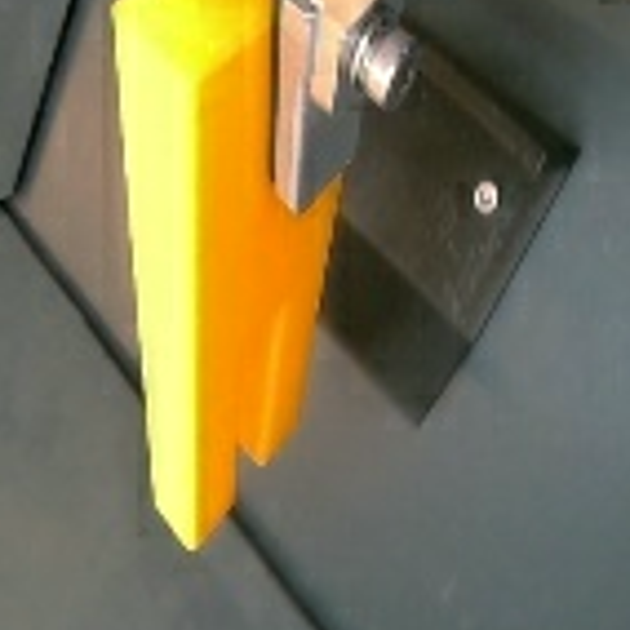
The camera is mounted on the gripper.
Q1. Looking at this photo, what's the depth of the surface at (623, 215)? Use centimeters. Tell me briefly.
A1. In camera coordinates, the surface at (623, 215) has a depth of 29.7 cm.

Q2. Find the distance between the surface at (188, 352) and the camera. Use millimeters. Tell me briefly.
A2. Seen from the camera, the surface at (188, 352) lies at a depth of 165 mm.

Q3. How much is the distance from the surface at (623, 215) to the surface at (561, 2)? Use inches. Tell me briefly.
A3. Taking depth into account, the surface at (623, 215) and the surface at (561, 2) are 2.8 in apart.

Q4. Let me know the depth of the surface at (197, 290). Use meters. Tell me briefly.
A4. The z-distance from the camera to the surface at (197, 290) is 0.149 m.

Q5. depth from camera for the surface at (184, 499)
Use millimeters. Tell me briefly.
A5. The surface at (184, 499) has a depth from the camera of 220 mm.

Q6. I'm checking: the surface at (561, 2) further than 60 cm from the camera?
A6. No

